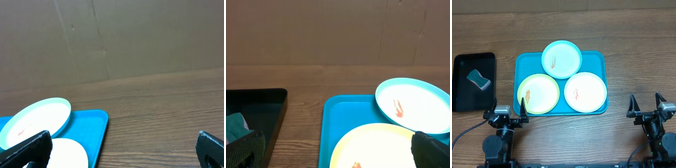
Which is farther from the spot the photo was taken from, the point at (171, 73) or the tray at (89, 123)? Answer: the point at (171, 73)
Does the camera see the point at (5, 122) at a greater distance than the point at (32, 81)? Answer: no
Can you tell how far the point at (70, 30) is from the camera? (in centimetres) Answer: 60.0 centimetres
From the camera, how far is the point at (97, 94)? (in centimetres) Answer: 56.0 centimetres
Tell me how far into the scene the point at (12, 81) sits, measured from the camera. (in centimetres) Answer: 76.5 centimetres
